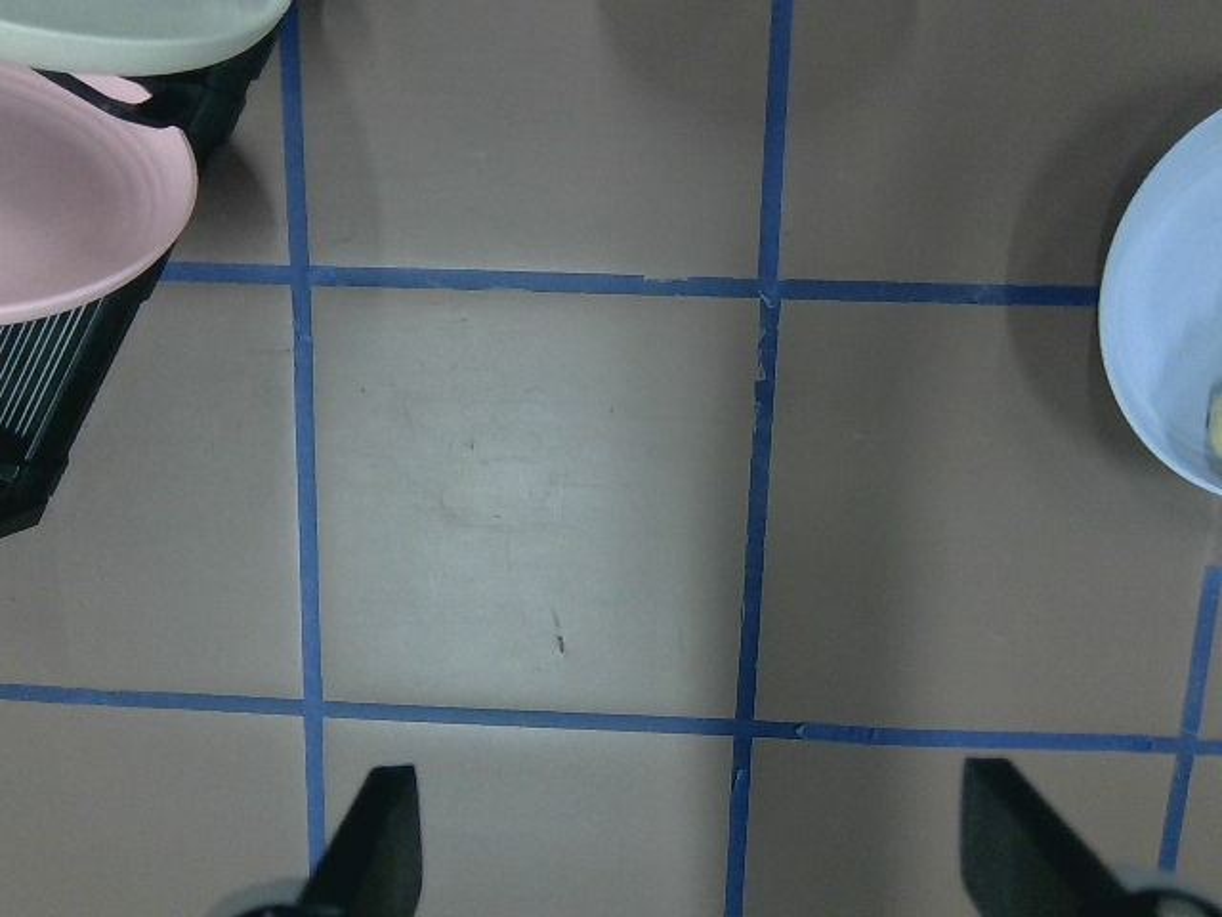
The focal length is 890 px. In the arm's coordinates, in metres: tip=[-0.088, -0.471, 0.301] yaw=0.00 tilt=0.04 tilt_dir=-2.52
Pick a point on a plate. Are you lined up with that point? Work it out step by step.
Plate: pixel (96, 186)
Going straight down, the gripper lands at: (664, 489)
Gap right in the image ≈ -0.262 m
Gap up in the image ≈ 0.156 m
Image right, in the arm's axes = (cos(yaw), sin(yaw)) = (cos(0.00), sin(0.00)) = (1.000, 0.000)
Image up, in the arm's axes = (-sin(yaw), cos(yaw)) = (0.000, 1.000)
Move = gap right × image right + gap up × image up = -0.262 × (1.000, 0.000) + 0.156 × (0.000, 1.000) = (-0.262, 0.156) m
New position = tip + move = (-0.088, -0.471) + (-0.262, 0.156) = (-0.350, -0.315) m
Distance to move = √((-0.262)² + 0.156²) = 0.305 m
Lined up (within 0.02 m)? 0.305 ≥ 0.02, so no
